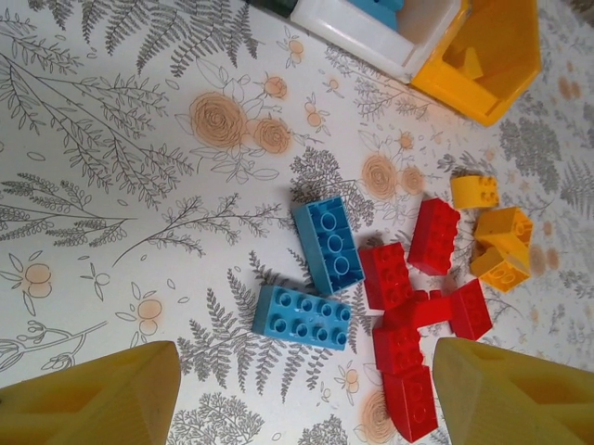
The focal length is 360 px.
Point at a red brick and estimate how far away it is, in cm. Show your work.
Pixel: (385, 274)
Edge pixels: (381, 246), (392, 308)
Size in pixels = sqrt((392 - 381)^2 + (308 - 246)^2) = 63 px
True size: about 4.8 cm
Distance = focal length * true size / size in pixels = 360 * 4.8 / 63 = 27.4 cm
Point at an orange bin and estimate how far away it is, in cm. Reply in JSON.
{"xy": [492, 56], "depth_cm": 37.9}
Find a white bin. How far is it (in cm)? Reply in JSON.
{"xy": [357, 26], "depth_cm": 27.4}
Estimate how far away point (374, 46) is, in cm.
28.7
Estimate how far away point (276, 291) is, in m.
0.229
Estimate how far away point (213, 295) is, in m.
0.227
